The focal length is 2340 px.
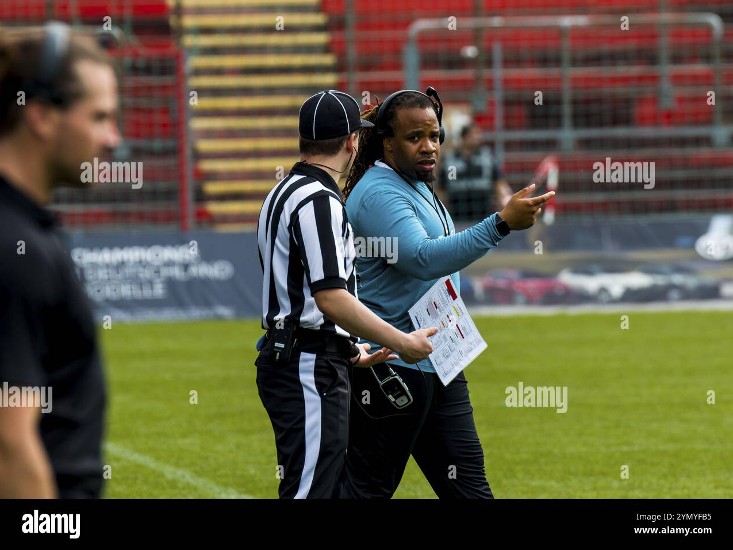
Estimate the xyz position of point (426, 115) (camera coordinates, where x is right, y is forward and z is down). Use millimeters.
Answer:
(261, 10211, -695)

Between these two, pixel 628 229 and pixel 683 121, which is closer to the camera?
pixel 628 229

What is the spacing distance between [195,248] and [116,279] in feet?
4.00

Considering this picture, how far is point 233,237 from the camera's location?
33844 mm

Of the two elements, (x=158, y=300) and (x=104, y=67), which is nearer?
(x=104, y=67)

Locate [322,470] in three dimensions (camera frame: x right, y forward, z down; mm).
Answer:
(-167, 8930, 744)

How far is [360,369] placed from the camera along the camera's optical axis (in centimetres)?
1023

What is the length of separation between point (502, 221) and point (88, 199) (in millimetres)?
30675

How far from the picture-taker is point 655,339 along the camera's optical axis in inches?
1128

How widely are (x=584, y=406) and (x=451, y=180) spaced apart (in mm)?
15793

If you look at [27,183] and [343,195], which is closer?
[27,183]

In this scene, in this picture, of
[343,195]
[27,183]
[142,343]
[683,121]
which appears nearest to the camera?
[27,183]

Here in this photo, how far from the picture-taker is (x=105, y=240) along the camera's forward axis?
33844 mm

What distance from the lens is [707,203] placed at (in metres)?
40.7

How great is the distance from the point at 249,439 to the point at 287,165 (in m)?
24.8

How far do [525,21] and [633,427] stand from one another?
75.8 feet

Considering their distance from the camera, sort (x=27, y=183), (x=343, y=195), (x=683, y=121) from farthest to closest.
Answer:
(x=683, y=121)
(x=343, y=195)
(x=27, y=183)

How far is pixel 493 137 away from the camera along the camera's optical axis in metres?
39.4

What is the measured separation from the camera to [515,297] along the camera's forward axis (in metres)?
34.4

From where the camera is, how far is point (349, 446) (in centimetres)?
1048

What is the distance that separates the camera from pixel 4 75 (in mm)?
4820

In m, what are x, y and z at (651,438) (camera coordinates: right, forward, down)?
(2.15, 17.70, 1.24)

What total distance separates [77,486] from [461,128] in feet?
98.6
